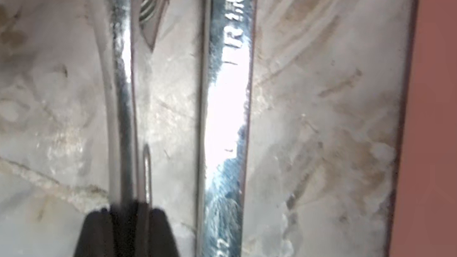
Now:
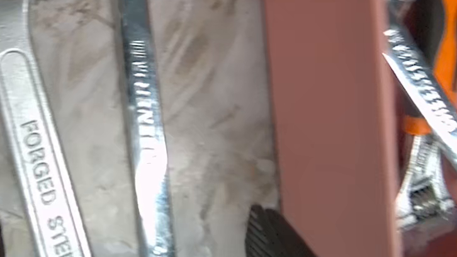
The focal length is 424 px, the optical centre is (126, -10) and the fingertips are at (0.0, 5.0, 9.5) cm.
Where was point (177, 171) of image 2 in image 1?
[267, 146]
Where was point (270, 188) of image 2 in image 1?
[382, 178]
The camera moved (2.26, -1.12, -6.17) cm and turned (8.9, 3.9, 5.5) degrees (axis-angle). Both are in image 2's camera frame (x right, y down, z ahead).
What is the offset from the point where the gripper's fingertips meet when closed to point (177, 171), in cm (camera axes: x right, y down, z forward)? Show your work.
Same point in image 1: (267, 146)
Lens distortion: small
With the camera's turn undone = (267, 146) rotated by (-8.9, -3.9, -5.5) degrees = (262, 207)
Parallax in x = 262 − 177 = 85 px
Pixels from centre = 262 − 126 = 136 px
Depth = (focal length × move right − pixels from centre × move ahead) / parallax = (424 × 2.26 − 136 × (-6.17)) / 85 = (958.24 − (-839.12)) / 85 = 1797.36 / 85 = 21.1 cm
Right of the camera ≈ 2.6 cm
Down from the camera ≈ 8.4 cm
Offset = (right, down, depth) − fingertips = (2.6, 8.4, 21.1) − (0.0, 5.0, 9.5) = (2.6, 3.4, 11.6) cm
If I closed now, would that point be between the fingertips? no
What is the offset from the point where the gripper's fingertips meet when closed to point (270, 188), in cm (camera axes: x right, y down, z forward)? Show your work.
Same point in image 1: (382, 178)
Lens distortion: small
With the camera's turn undone = (382, 178) rotated by (-8.9, -3.9, -5.5) degrees = (383, 227)
Parallax in x = 383 − 270 = 113 px
Pixels from centre = 383 − 126 = 257 px
Depth = (focal length × move right − pixels from centre × move ahead) / parallax = (424 × 2.26 − 257 × (-6.17)) / 113 = (958.24 − (-1585.69)) / 113 = 2543.93 / 113 = 22.5 cm
Right of the camera ≈ 7.7 cm
Down from the camera ≈ 9.9 cm
Offset = (right, down, depth) − fingertips = (7.7, 9.9, 22.5) − (0.0, 5.0, 9.5) = (7.7, 4.9, 13.0) cm
If I closed now, would that point be between the fingertips? no
